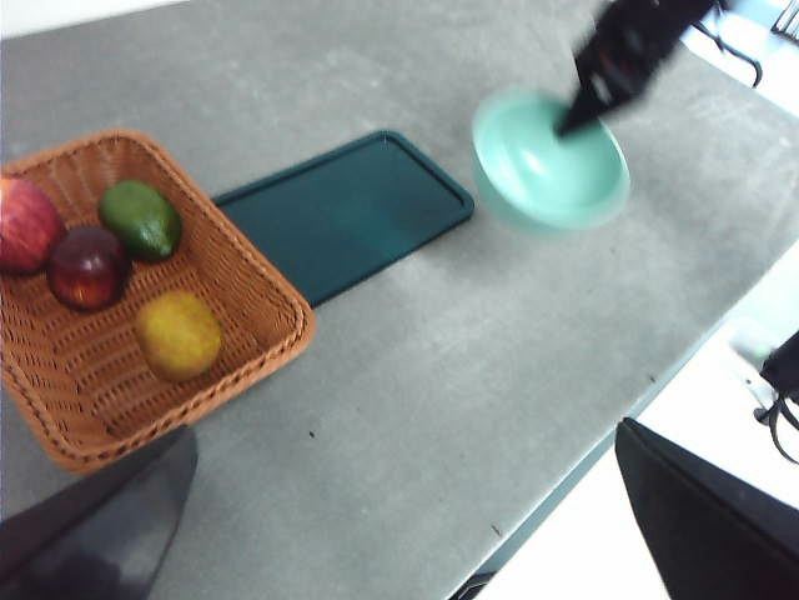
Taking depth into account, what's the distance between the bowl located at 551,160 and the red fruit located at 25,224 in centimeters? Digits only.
44.6
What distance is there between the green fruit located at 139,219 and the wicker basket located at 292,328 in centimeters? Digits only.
16.3
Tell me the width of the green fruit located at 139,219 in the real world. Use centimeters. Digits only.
5.1
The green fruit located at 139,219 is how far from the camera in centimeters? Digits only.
47.2
